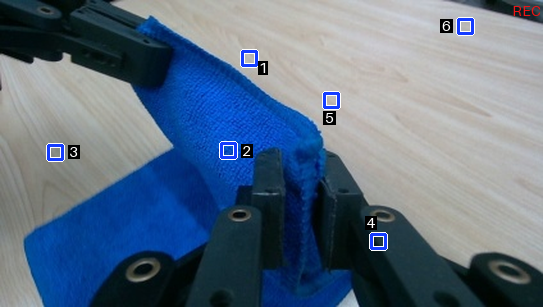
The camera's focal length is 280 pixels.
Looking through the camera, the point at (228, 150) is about 12.2 centimeters away.
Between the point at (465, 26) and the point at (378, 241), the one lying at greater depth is the point at (465, 26).
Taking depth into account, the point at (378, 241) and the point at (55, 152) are 26.3 centimeters apart.
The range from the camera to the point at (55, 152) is 22.8 centimeters.
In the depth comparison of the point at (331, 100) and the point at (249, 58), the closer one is the point at (331, 100).
